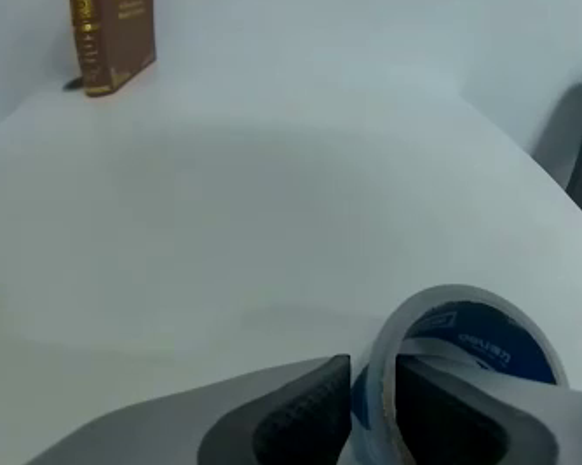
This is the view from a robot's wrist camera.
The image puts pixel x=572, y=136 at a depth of 21 inches.
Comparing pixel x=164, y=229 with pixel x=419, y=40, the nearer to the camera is pixel x=164, y=229.
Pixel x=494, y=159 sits 12 inches from the camera.
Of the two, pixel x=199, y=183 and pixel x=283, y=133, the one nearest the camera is pixel x=199, y=183.
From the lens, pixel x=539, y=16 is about 12 inches away.
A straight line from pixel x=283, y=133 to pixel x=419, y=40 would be 14 inches long.
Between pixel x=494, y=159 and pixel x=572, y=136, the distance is 28 inches.
